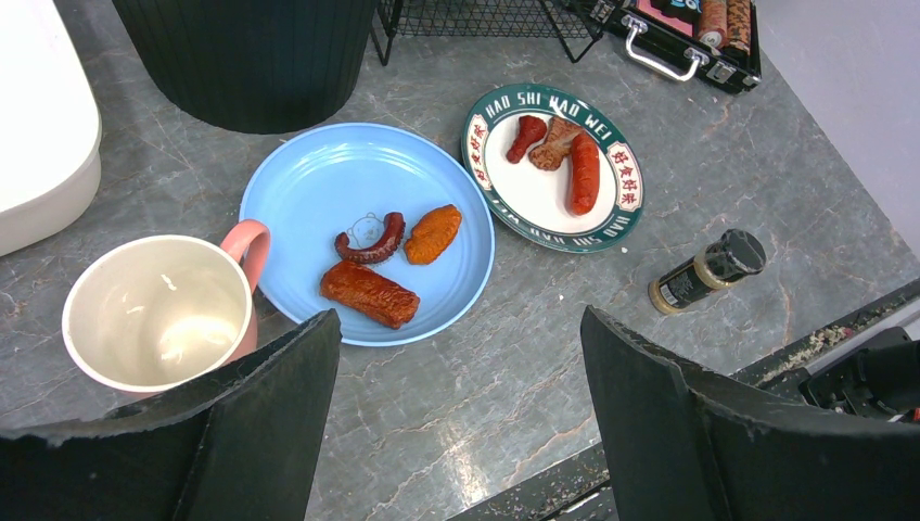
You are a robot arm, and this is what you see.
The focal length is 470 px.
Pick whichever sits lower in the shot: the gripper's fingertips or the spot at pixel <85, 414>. In the shot, the spot at pixel <85, 414> appears lower than the gripper's fingertips.
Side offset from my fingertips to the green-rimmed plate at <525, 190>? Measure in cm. Around 6.0cm to the right.
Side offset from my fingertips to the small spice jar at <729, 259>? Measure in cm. Around 21.2cm to the right.
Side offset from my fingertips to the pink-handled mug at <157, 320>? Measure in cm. Around 19.0cm to the left.
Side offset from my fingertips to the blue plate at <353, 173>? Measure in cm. Around 9.6cm to the left.
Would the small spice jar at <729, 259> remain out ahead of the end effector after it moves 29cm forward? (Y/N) N
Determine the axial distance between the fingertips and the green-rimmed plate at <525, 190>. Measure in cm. 26.7cm from the fingertips.
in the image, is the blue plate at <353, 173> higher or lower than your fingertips In the image, the blue plate at <353, 173> appears higher than the fingertips.
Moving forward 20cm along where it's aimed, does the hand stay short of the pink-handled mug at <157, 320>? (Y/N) N
